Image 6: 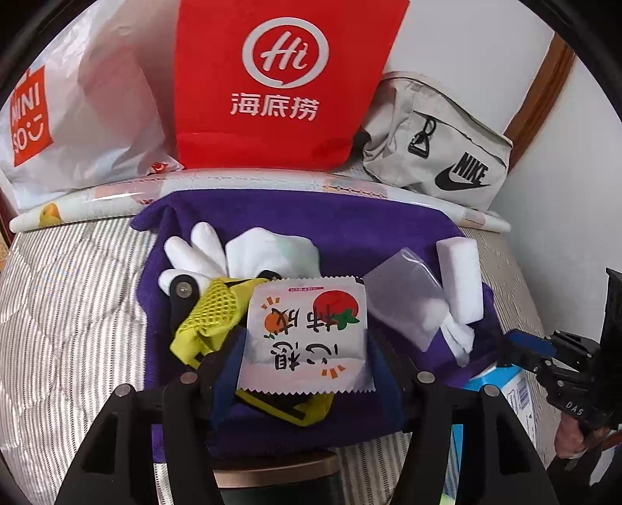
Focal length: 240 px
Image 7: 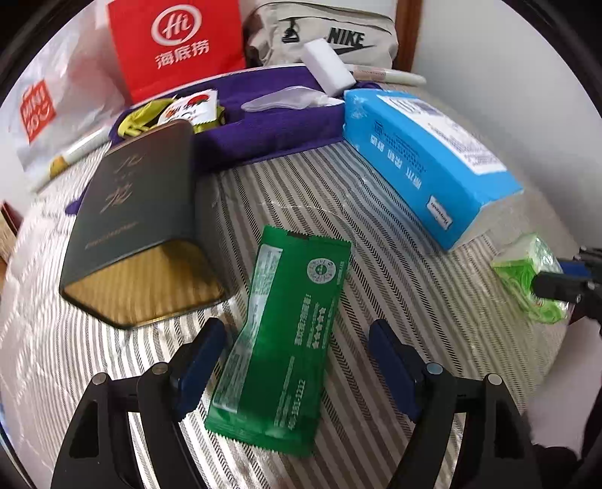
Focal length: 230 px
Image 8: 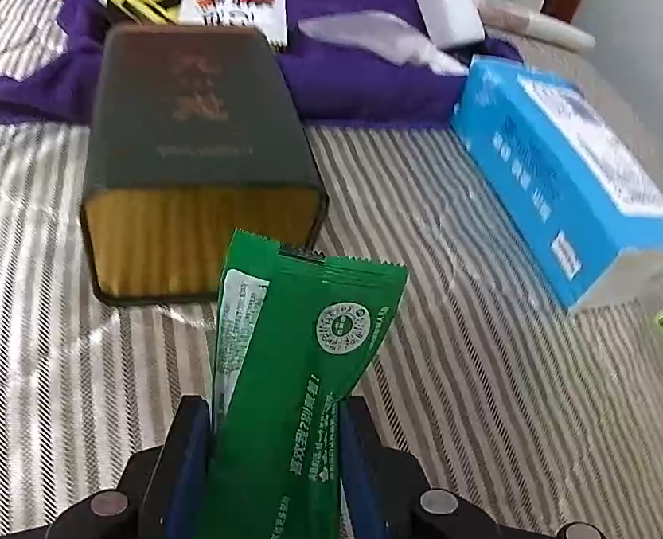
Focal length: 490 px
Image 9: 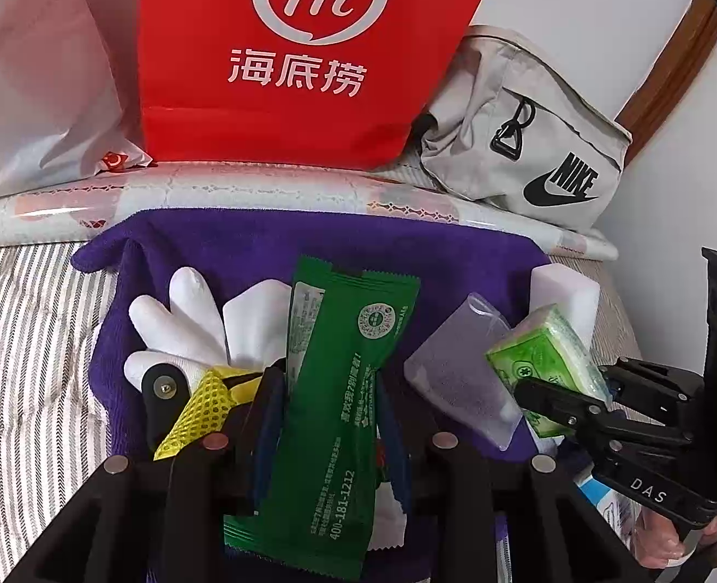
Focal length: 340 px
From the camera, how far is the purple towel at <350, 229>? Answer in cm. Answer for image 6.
Somewhere near 24.8 cm.
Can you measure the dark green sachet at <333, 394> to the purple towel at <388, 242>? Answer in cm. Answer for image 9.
That's roughly 13.3 cm.
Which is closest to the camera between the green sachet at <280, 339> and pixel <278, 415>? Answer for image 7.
Pixel <278, 415> is closest.
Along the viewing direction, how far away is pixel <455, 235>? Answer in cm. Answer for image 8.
It's about 25.7 cm away.
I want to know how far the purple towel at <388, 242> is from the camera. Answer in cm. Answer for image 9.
22.9 cm or so.
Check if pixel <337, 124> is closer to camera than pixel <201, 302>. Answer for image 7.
nope
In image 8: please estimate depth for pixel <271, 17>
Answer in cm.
It's roughly 26.4 cm from the lens.
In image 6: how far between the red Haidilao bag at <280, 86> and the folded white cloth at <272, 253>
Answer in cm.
Estimated: 18.2 cm.
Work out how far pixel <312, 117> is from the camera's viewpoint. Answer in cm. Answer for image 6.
It's about 23.5 cm away.
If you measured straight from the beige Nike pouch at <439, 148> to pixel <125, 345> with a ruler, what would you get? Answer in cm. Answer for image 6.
Straight line: 42.9 cm.
